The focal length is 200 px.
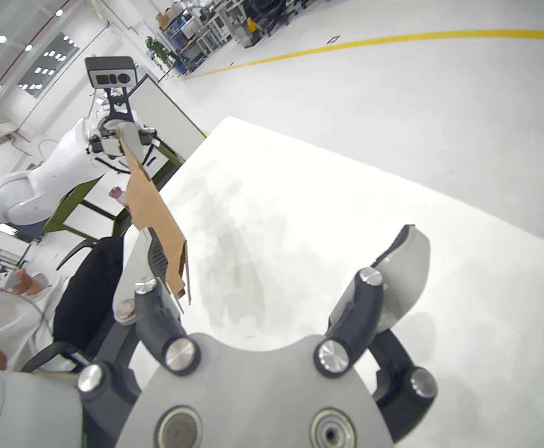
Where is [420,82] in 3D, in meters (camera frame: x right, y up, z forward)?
(0.904, 0.768, 1.123)

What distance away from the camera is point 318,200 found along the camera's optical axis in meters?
0.321

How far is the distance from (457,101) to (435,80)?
238 millimetres

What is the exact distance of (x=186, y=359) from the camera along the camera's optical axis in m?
0.052

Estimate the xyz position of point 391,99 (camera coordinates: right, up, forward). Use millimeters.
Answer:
(751, 682, 1180)

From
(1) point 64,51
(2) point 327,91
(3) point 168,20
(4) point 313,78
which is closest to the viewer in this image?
(2) point 327,91

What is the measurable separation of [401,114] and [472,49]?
0.609 m

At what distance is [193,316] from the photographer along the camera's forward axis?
13.89 inches

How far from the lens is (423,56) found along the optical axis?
3.971ft

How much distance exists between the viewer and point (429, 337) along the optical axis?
6.70 inches

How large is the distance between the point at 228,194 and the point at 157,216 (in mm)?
248

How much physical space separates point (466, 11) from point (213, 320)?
2.367 m

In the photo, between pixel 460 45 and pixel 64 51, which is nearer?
pixel 460 45

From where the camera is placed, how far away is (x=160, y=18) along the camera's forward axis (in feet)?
9.447

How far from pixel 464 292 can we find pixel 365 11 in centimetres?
297.2

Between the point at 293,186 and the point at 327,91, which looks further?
the point at 327,91

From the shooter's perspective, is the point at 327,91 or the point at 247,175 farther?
the point at 327,91

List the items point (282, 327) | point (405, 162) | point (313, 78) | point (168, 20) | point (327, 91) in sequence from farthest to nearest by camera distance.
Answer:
point (168, 20) > point (313, 78) > point (327, 91) > point (405, 162) > point (282, 327)

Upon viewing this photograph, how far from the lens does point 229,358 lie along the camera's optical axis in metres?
0.056

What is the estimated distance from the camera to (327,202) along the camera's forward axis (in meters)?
0.308

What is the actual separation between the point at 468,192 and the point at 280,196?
826 millimetres

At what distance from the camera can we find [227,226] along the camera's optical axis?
42.1 centimetres

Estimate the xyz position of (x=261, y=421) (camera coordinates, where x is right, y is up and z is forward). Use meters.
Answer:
(-0.002, -0.050, 0.044)
